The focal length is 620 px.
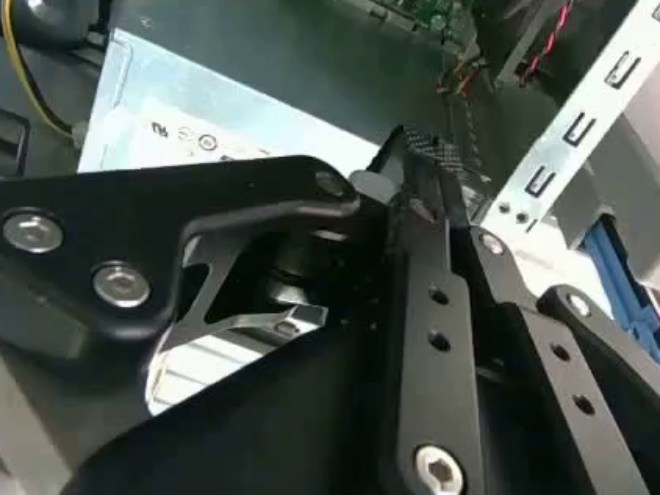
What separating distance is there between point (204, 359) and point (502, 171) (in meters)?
0.364

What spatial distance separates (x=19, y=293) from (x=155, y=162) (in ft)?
0.548

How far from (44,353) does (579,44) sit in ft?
0.567

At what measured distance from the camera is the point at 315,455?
0.070m

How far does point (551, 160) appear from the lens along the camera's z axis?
0.196m

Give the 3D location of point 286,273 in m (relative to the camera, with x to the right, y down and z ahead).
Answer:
(-0.007, 0.004, 0.110)

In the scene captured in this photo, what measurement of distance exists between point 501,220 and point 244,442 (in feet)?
0.535

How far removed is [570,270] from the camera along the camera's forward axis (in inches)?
17.02

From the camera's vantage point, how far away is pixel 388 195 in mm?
133

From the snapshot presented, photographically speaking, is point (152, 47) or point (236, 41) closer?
point (152, 47)

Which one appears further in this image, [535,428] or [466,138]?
[466,138]

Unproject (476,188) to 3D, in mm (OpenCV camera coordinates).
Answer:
(53, -21, 220)

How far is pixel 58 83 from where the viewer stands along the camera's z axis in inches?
13.53

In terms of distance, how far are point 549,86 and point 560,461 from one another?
15.2cm

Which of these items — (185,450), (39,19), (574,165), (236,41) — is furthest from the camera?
(39,19)

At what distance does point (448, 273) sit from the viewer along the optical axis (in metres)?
0.101

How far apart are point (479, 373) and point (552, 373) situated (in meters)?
0.013

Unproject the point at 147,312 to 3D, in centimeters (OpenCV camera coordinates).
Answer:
(-2.0, 0.7, 7.2)

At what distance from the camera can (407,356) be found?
78mm

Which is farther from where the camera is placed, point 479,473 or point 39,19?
point 39,19

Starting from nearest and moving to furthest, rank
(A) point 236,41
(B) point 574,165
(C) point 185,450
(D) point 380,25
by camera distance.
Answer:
1. (C) point 185,450
2. (B) point 574,165
3. (A) point 236,41
4. (D) point 380,25

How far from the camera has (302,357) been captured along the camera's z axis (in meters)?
0.084

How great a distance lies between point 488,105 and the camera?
0.246m
